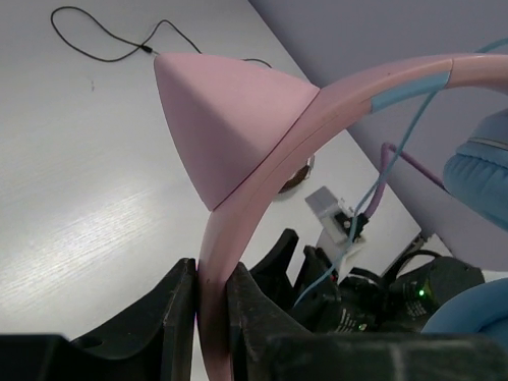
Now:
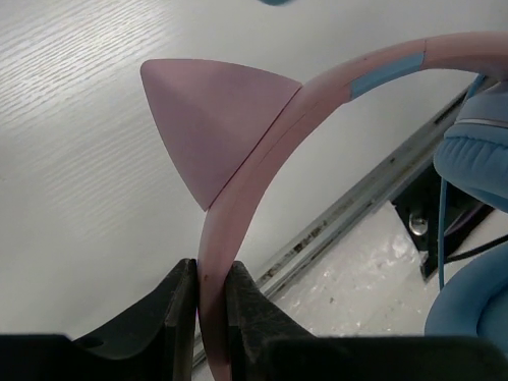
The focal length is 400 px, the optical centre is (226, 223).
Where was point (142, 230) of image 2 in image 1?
out of view
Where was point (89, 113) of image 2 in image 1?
hidden
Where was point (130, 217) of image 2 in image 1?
hidden
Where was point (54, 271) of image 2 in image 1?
out of view
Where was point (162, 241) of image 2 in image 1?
out of view
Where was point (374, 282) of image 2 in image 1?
out of view
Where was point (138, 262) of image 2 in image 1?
out of view
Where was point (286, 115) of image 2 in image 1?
moved
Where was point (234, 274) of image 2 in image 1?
on the gripper
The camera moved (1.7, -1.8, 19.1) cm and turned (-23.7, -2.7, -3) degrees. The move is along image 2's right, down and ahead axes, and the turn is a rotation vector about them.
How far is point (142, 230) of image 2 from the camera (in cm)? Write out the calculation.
Match in image 1: out of view, so can't triangulate
Depth ≈ 32.3 cm
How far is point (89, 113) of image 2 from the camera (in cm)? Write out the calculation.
Match in image 1: hidden, so can't triangulate
Depth ≈ 30.7 cm
